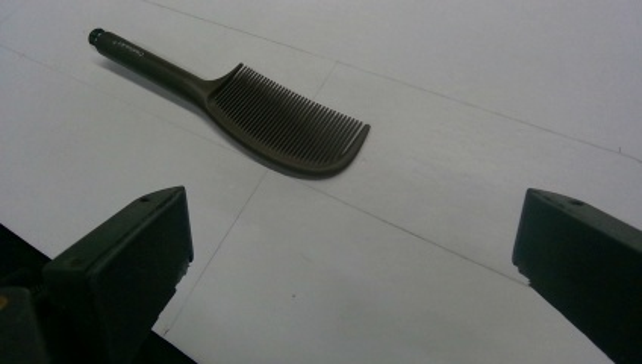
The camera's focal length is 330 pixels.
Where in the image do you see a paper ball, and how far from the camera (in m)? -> not in the image
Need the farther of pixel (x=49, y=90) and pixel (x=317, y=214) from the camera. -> pixel (x=49, y=90)
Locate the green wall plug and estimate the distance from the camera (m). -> can't see any green wall plug
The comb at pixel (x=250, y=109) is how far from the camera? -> about 0.219 metres
